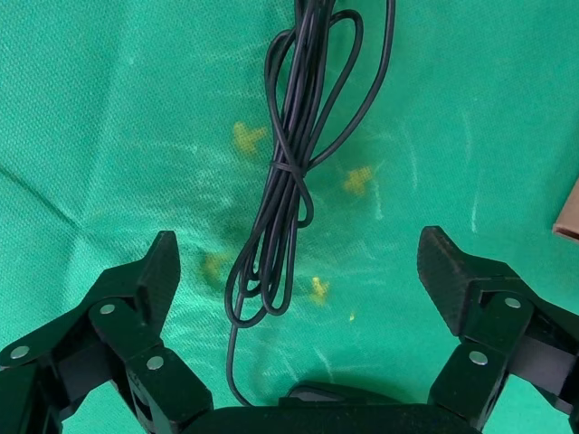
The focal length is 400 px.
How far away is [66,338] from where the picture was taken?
0.302 ft

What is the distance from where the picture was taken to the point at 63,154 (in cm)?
14.9

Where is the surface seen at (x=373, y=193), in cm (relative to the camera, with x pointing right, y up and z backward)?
(4.0, 1.1, -19.1)

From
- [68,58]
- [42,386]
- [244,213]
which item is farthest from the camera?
[244,213]

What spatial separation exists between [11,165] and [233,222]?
0.294ft

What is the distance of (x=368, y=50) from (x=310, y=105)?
0.047 meters

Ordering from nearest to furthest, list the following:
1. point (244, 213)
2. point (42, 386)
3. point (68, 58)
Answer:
point (42, 386) → point (68, 58) → point (244, 213)

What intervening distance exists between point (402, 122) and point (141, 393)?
15.5 centimetres

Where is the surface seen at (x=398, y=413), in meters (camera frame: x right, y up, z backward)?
(0.019, -0.034, -0.068)

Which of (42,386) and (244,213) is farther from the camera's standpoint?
(244,213)

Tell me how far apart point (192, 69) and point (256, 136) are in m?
0.037

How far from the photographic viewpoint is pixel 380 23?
167mm

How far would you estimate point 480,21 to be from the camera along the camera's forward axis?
7.03 inches

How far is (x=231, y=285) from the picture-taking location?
16.3cm

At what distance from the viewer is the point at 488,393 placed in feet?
0.245

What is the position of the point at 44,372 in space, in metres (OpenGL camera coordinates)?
(-0.055, -0.035, -0.085)

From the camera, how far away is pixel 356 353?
21.7cm

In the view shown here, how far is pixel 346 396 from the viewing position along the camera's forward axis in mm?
215

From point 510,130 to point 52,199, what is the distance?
8.38 inches

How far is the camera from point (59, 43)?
138mm

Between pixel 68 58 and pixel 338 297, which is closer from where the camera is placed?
pixel 68 58

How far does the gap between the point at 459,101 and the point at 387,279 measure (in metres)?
0.093

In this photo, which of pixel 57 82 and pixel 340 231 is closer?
pixel 57 82
